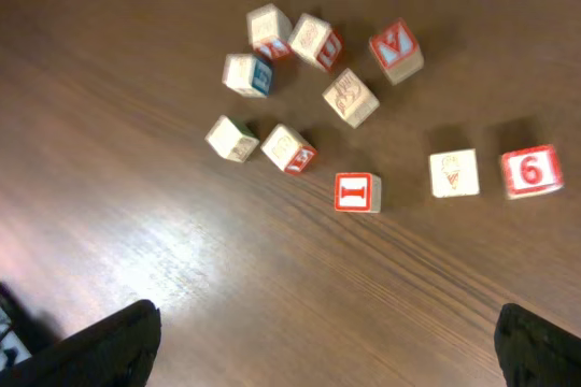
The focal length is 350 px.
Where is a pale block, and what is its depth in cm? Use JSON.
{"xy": [349, 97], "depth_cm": 28.4}
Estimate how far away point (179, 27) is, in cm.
41.4
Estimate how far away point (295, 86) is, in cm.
34.2
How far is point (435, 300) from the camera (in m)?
0.273
